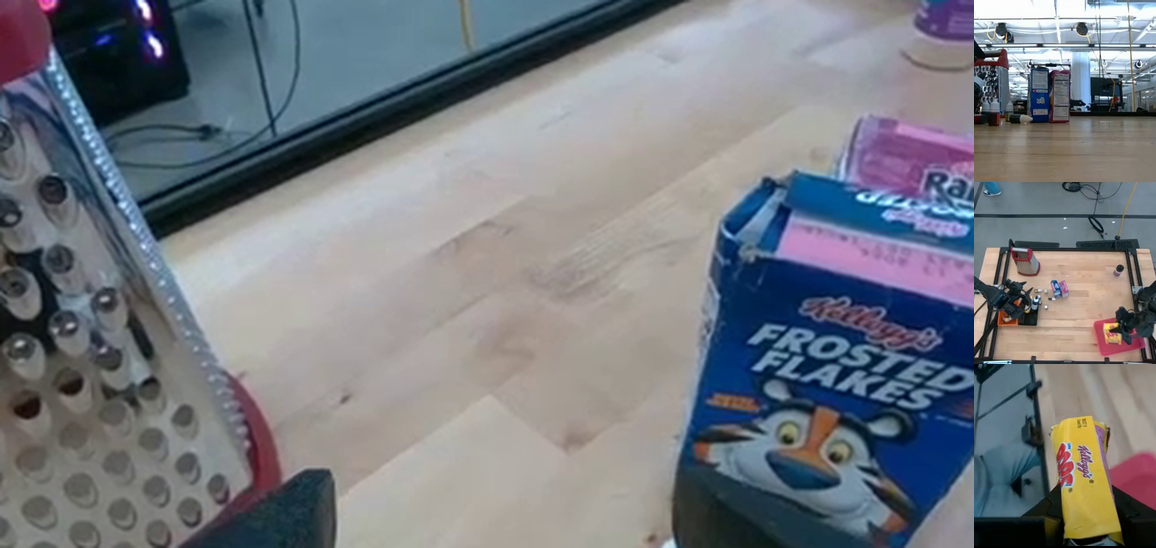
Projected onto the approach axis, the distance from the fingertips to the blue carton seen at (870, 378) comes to 8.9 cm.
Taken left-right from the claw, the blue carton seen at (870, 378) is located 10.6 cm to the right.
